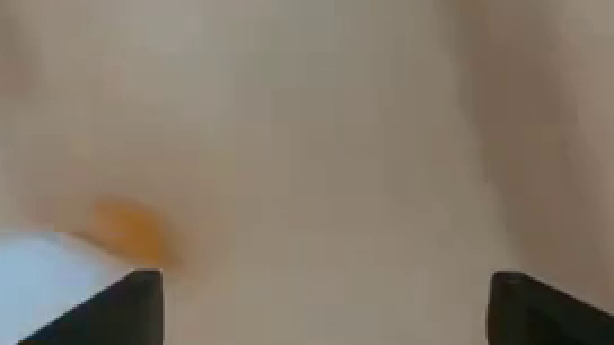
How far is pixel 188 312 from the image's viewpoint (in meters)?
0.208

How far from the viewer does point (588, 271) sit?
210 millimetres

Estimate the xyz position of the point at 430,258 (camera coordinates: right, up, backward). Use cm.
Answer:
(3.4, -2.4, -20.8)

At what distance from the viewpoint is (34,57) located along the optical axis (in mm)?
197

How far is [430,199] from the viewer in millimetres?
205

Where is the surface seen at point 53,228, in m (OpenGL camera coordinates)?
(-0.072, -0.016, -0.203)

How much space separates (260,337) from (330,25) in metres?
0.089

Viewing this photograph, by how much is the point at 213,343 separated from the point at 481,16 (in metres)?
0.117

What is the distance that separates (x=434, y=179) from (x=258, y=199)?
49 mm

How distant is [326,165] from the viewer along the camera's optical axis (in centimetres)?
20.3

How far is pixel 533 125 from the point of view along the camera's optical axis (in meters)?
0.204

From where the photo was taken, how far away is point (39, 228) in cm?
20.3

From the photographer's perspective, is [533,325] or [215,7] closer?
[533,325]

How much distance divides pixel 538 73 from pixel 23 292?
14.2 cm

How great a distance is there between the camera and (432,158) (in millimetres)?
204

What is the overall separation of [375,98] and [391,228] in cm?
3.7

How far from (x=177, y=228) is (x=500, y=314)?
11.8cm

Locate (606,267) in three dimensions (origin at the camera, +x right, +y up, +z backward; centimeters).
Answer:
(8.3, -2.7, -21.0)

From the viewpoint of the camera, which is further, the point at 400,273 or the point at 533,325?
the point at 400,273

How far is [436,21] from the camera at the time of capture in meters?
0.199
